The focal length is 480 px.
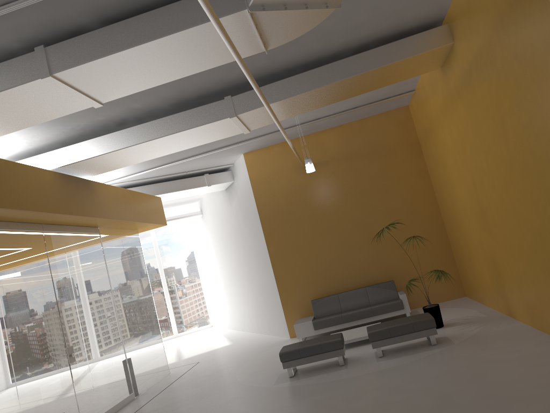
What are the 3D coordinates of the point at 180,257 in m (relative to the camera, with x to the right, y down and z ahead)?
(-3.69, 1.97, 18.53)

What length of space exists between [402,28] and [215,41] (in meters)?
3.15

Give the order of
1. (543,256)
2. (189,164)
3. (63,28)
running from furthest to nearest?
(189,164) → (543,256) → (63,28)

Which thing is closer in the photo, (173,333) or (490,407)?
(490,407)

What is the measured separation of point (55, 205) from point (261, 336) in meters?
6.99

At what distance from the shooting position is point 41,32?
4653mm

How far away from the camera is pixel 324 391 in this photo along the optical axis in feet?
20.3

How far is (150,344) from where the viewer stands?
998 cm

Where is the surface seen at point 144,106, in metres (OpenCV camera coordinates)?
(-1.95, -1.49, 7.10)

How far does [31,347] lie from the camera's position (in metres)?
6.58

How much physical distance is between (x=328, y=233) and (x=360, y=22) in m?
5.71

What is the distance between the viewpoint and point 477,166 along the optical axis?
7.14 m

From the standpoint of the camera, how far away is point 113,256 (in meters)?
9.47

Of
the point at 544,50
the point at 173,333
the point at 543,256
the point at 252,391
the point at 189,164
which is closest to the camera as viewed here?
the point at 544,50

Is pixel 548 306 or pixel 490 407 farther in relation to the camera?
pixel 548 306

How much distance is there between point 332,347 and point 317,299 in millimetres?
3363

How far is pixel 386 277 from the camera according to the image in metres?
10.8

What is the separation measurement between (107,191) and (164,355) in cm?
395

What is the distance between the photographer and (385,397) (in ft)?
17.6

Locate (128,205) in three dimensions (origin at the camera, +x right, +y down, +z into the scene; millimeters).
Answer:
(-2961, -27, 9601)

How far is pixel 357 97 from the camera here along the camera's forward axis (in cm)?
939

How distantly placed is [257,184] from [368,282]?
3.44 m

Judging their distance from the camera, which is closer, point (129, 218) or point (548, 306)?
point (548, 306)
